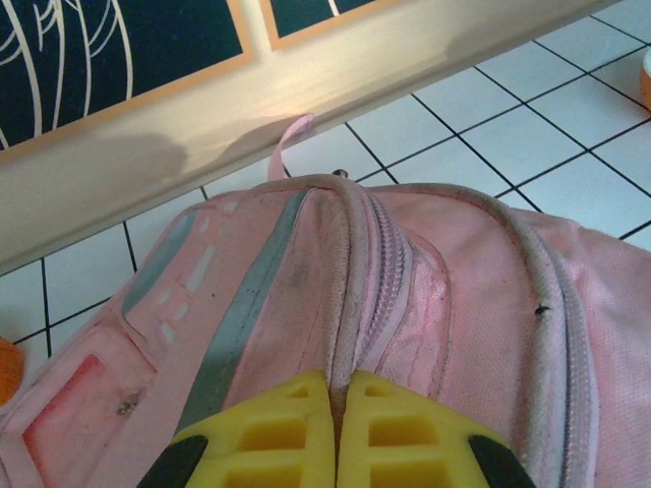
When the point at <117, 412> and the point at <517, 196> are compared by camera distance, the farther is the point at <517, 196>.
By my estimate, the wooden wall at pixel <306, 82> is 49.6 centimetres from the camera.
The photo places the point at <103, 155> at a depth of 44.8 centimetres.
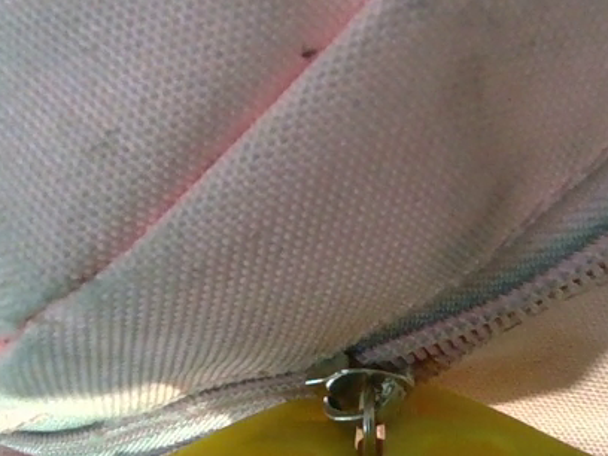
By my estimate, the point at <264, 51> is 6.9 centimetres from the camera.
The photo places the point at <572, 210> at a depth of 8.0 centimetres.
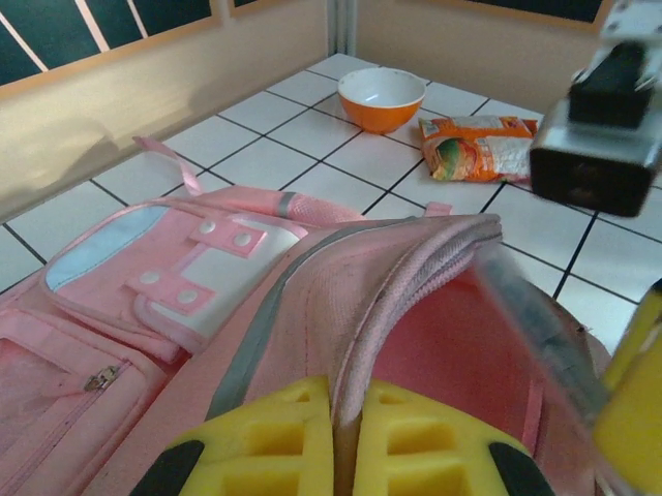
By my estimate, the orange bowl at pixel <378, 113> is 50.6 centimetres from the camera.
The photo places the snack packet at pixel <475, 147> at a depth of 47.5 centimetres.
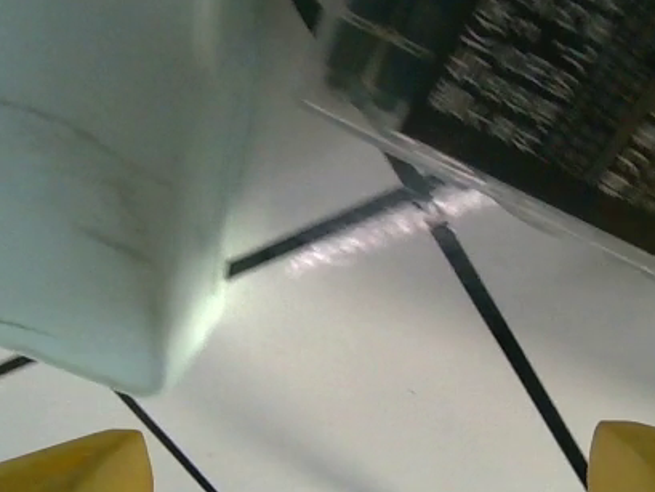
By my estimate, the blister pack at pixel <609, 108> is 8.7 centimetres from the camera.
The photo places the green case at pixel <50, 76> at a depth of 9.6 centimetres.
